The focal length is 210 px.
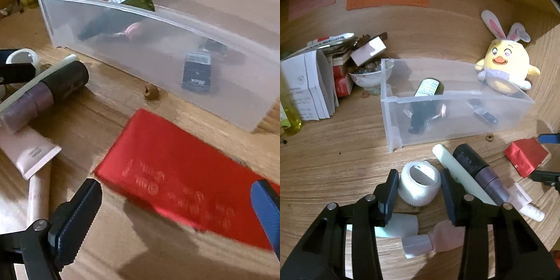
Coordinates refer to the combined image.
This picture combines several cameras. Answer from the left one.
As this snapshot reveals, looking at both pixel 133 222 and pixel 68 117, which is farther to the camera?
pixel 68 117

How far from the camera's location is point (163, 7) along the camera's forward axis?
26.5cm

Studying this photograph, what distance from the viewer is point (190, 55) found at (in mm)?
131

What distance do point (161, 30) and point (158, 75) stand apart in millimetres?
48

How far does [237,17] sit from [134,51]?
0.520ft

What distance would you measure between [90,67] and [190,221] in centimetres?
17.6

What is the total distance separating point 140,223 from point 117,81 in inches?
5.07

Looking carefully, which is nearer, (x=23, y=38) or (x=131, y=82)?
(x=131, y=82)

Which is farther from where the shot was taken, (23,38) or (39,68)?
(23,38)

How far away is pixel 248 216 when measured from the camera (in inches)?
4.49

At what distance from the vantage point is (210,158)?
13.1 centimetres

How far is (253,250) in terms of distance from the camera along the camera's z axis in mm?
109

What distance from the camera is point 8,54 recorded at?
0.181 meters

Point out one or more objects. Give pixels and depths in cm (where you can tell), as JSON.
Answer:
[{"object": "red packet", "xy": [186, 176], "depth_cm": 12.2}, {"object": "white tape roll", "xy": [21, 56], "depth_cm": 18.4}, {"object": "clear plastic bin", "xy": [276, 92]}, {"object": "dark purple bottle", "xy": [43, 92], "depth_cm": 14.9}]

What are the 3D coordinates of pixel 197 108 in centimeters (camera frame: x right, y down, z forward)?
(4.9, -2.6, 17.1)

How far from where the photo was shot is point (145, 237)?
0.402 feet

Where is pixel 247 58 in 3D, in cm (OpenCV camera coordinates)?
(6.2, -4.8, 10.4)

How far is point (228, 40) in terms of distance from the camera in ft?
0.337
